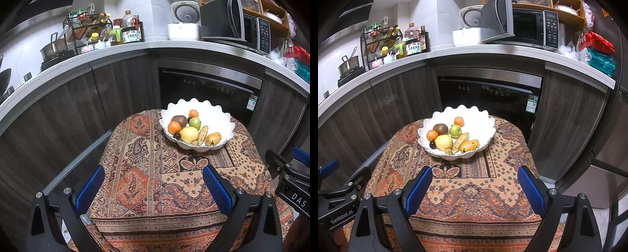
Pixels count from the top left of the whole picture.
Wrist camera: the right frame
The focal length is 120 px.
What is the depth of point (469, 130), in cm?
49.4
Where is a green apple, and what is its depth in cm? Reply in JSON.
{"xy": [455, 131], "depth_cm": 44.0}
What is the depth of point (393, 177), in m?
0.324
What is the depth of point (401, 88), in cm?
52.9
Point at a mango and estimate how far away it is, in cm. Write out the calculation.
Position in the image: (469, 145)
Edges: (459, 147), (479, 143)
Apparent size = sqrt((479 - 459)**2 + (147 - 143)**2) = 20 px
Actual size ~ 6.8 cm
Depth = focal length * actual size / apparent size = 120 * 6.8 / 20 = 40.8 cm
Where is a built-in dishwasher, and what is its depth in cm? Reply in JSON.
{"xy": [492, 97], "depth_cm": 57.8}
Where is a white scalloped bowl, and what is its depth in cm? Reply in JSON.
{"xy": [473, 116], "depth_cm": 51.6}
